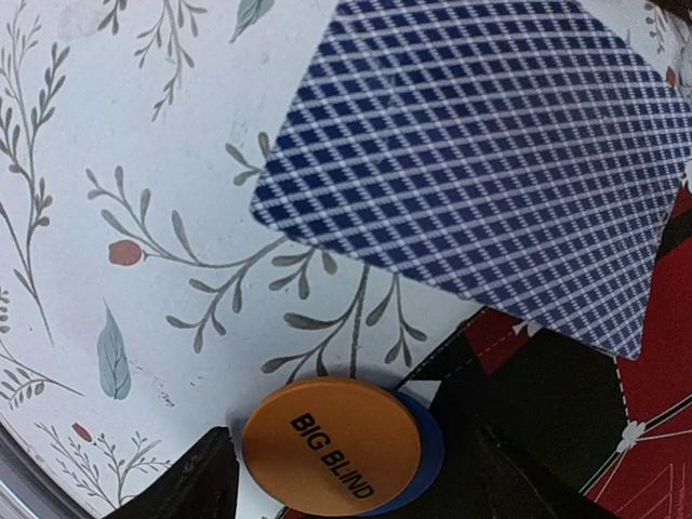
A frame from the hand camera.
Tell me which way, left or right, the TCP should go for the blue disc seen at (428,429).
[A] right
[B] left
A
